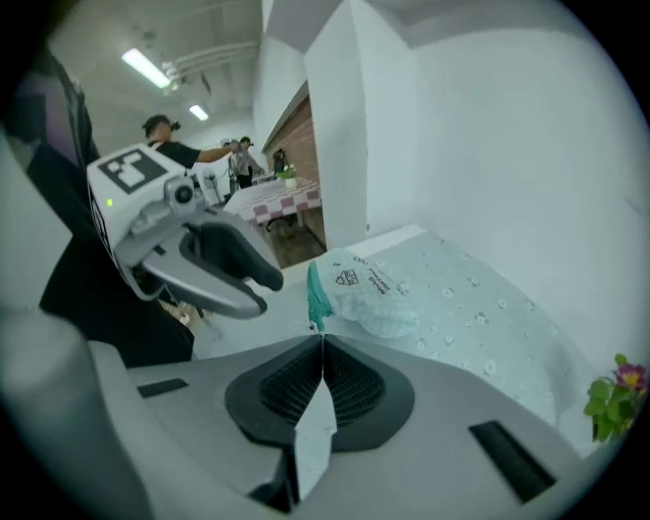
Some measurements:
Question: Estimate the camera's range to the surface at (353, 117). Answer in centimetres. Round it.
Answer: roughly 34 cm

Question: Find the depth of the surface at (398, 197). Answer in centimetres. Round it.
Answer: roughly 46 cm

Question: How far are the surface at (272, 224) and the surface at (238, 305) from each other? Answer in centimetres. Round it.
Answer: roughly 260 cm

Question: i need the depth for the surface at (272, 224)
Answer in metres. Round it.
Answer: roughly 2.49 m

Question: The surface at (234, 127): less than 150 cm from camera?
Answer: no

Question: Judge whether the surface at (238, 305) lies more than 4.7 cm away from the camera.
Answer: yes

